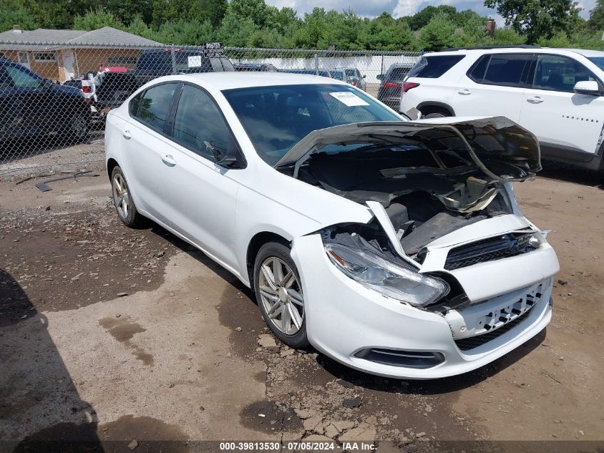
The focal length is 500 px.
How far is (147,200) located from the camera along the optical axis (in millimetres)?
4889

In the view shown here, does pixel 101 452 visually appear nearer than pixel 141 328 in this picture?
Yes

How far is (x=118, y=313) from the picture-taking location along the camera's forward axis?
392cm

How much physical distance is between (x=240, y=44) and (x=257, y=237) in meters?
45.1

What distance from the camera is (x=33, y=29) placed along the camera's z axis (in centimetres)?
5107

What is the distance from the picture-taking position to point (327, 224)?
2910mm

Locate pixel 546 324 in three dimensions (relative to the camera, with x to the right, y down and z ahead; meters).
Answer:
(1.60, 0.64, 3.30)

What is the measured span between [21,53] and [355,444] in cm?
3329

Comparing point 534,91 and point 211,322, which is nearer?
point 211,322

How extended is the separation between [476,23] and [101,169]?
156 feet

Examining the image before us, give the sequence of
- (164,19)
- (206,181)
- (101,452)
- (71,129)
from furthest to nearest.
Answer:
(164,19) → (71,129) → (206,181) → (101,452)

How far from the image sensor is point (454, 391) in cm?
300

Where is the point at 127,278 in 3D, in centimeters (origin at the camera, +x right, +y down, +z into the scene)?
(-157, 47, 452)

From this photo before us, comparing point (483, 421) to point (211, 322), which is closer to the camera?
point (483, 421)

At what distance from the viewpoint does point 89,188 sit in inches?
295

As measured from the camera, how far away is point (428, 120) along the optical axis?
327 centimetres

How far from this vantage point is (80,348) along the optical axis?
3.45 metres

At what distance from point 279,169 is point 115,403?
5.82 feet

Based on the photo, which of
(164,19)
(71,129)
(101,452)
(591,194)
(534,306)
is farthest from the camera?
(164,19)

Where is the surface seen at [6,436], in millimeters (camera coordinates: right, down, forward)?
(-1562, 1110, 2653)

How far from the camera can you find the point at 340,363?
10.1ft

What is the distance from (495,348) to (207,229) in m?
2.26

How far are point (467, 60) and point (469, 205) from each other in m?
6.24
